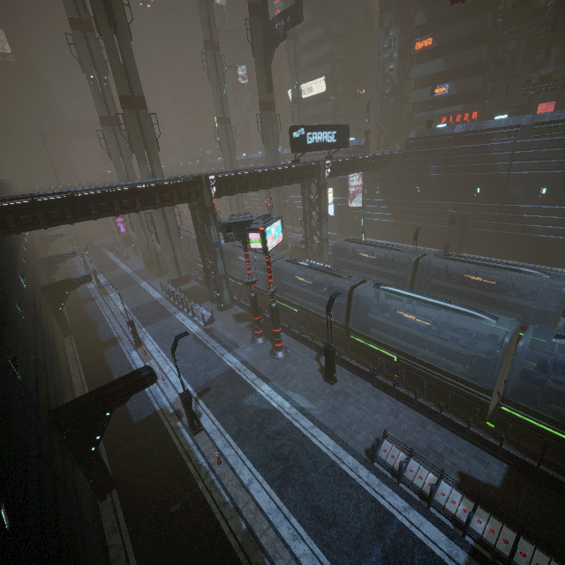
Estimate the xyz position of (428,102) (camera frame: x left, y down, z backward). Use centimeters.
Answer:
(-2087, -2566, -4034)

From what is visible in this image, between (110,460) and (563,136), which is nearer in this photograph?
(110,460)

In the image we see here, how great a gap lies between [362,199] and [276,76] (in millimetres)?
55389

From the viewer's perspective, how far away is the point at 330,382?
1675 centimetres

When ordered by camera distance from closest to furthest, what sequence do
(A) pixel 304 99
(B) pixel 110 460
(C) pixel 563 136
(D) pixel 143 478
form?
(D) pixel 143 478 < (B) pixel 110 460 < (C) pixel 563 136 < (A) pixel 304 99

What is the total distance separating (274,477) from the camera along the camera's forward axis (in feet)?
40.3

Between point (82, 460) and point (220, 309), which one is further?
point (220, 309)

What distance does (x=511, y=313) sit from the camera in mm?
17266

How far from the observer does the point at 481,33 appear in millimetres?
33875

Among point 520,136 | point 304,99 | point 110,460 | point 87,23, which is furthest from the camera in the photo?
point 304,99

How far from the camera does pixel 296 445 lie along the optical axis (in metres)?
13.6

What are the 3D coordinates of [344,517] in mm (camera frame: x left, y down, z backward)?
(-2353, 8894, -10680)

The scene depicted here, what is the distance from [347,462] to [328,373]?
4852mm

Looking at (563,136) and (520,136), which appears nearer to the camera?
(563,136)

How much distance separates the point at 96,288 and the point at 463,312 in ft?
128

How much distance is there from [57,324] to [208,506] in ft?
70.9

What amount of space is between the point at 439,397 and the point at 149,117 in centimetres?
3308

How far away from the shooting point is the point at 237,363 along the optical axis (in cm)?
1956

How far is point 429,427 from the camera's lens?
45.0 feet

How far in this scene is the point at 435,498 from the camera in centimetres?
1066

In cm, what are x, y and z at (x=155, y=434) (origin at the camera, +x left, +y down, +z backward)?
(667, 802, -1488)

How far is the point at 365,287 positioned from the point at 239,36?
3223 inches

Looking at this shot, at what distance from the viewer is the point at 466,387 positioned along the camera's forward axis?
13.7 metres
